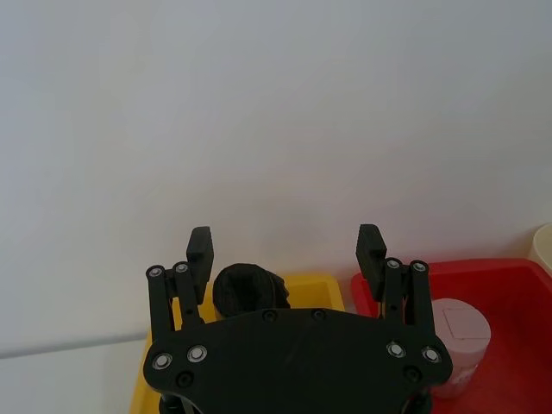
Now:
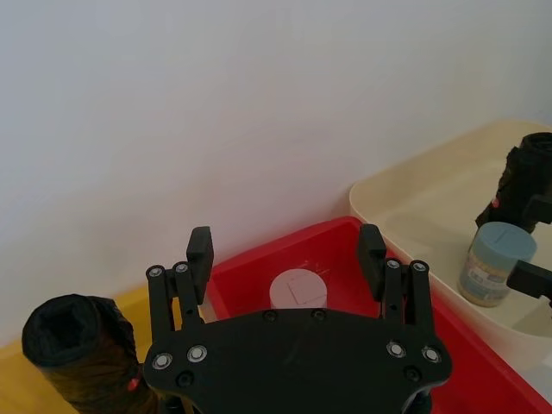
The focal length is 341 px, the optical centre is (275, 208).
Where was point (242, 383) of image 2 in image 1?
on the gripper
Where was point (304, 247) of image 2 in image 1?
[463, 281]
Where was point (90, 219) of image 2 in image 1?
[272, 203]
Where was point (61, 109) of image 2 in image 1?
[277, 103]
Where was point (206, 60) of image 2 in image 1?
[413, 70]
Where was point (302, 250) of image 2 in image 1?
[461, 283]
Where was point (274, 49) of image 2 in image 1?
[488, 63]
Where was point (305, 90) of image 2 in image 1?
[511, 110]
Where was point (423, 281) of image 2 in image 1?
on the gripper
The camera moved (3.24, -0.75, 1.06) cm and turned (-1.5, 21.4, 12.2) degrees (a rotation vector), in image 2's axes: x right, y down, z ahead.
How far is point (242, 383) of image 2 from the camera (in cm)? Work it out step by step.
In image 1: it moves with the camera, so can't triangulate
Depth ≈ 8.7 cm
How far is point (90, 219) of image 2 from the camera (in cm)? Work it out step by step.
In image 1: (272, 203)
Lens distortion: small
With the camera's turn undone = (272, 203) rotated by (1.5, -21.4, -12.2) degrees = (137, 208)
Parallax in x = 137 - 90 = 47 px
Pixels from centre = 137 - 275 = -138 px
Depth = (focal length · move right - pixels from centre · move ahead) / parallax = (341 · 3.24 - (-138) · 1.06) / 47 = (1104.84 - (-146.28)) / 47 = 1251.12 / 47 = 26.6 cm
